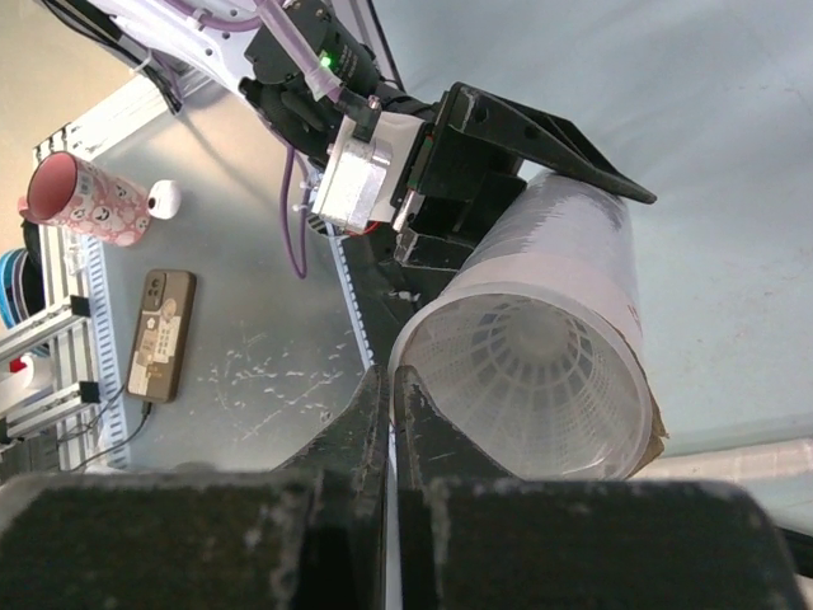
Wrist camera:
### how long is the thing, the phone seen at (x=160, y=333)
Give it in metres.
0.160m

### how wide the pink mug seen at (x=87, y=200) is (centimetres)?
8.3cm

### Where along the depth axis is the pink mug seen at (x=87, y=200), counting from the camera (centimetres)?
64.0cm

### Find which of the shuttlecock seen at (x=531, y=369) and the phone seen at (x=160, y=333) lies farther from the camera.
the phone

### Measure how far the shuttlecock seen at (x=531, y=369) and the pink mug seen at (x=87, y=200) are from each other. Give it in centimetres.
63.0cm

